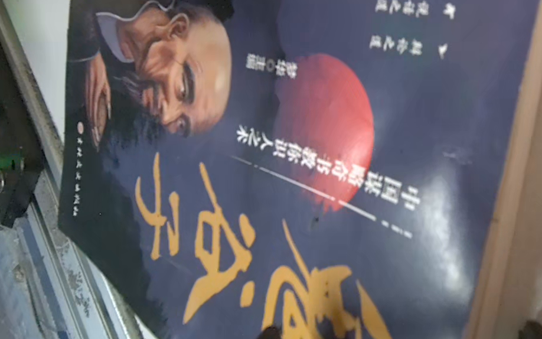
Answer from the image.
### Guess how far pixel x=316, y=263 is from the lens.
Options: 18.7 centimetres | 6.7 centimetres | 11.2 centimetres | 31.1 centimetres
11.2 centimetres

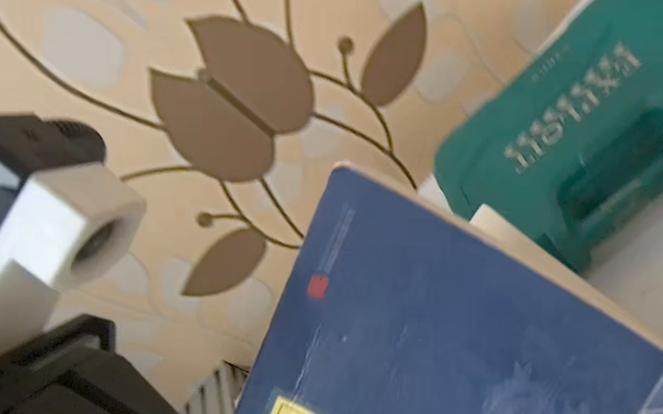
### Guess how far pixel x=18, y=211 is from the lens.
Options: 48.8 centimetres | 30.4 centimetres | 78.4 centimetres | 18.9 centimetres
18.9 centimetres

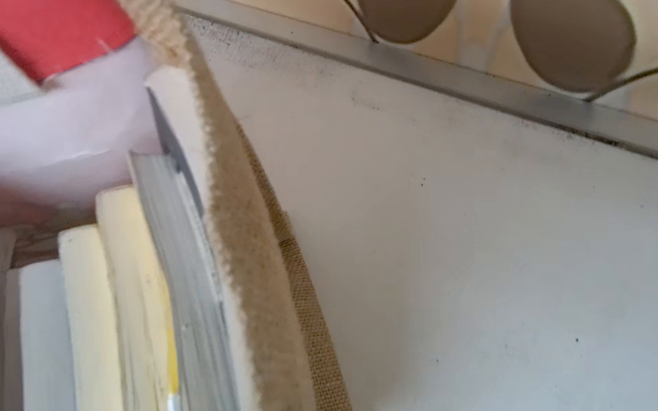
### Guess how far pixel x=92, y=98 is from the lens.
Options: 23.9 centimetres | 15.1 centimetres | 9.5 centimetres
15.1 centimetres

